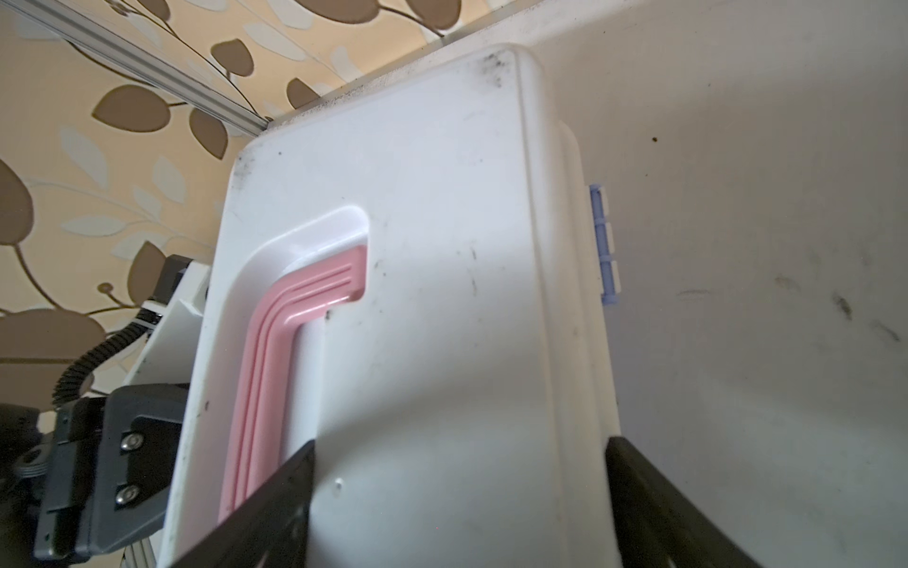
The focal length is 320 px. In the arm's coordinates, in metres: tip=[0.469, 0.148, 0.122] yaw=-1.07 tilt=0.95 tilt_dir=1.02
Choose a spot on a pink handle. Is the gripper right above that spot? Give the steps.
Pink handle: at (301, 297)
Spot straight below the gripper: (460, 458)
Error right in the picture ≈ -0.040 m
Error up in the picture ≈ 0.044 m
Picture right, in the arm's axes = (cos(yaw), sin(yaw)) = (cos(-1.07), sin(-1.07)) = (0.480, -0.877)
Picture up, in the arm's axes = (-sin(yaw), cos(yaw)) = (0.877, 0.480)
Move = error right × picture right + error up × picture up = -0.040 × (0.480, -0.877) + 0.044 × (0.877, 0.480) = (0.019, 0.056) m
New position = tip + move = (0.469, 0.148) + (0.019, 0.056) = (0.488, 0.204) m
Distance to move = √(0.019² + 0.056²) = 0.059 m
Lined up (within 0.02 m)? 0.059 ≥ 0.02, so no
